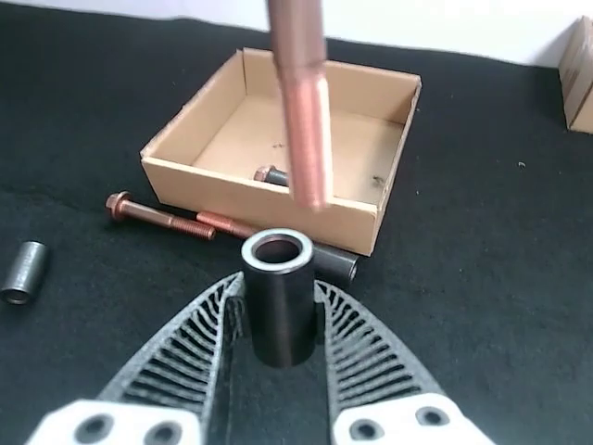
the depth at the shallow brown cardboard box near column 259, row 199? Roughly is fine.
0.26 m

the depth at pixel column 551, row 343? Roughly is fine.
0.22 m

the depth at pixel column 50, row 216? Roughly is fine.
0.30 m

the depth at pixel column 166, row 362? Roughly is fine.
0.09 m

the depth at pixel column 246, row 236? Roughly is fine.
0.27 m

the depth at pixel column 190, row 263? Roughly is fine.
0.27 m

